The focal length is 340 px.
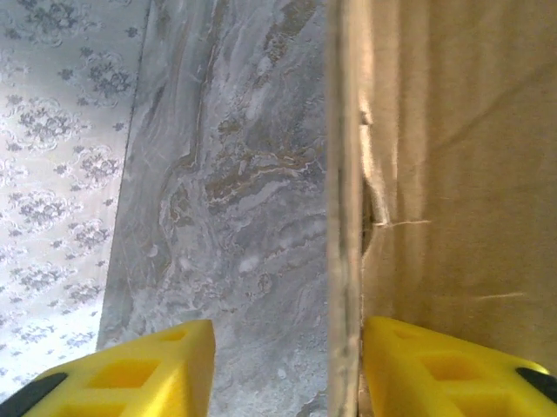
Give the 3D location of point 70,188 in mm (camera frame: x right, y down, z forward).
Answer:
(-274, -27, 438)

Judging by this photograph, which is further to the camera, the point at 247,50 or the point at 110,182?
the point at 110,182

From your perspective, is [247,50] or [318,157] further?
[247,50]

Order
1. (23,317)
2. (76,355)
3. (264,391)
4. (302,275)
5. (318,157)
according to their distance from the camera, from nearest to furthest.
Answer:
(318,157) → (302,275) → (264,391) → (23,317) → (76,355)

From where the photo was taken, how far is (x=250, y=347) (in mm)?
364

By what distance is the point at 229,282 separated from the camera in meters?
0.370

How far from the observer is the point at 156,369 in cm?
6.6

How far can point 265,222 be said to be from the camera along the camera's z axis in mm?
323

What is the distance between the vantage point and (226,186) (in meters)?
0.348

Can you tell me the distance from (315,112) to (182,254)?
0.814 feet

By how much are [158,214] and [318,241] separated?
242mm

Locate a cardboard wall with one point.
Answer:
(344, 218)

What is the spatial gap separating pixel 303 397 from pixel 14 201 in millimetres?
392

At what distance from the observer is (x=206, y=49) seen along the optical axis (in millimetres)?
337

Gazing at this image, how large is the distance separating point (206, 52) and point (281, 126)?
12.1 centimetres

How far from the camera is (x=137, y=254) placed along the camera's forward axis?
0.490 m

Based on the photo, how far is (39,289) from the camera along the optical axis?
48.8 cm

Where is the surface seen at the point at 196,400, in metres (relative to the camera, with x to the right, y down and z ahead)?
(-0.020, 0.044, 0.078)
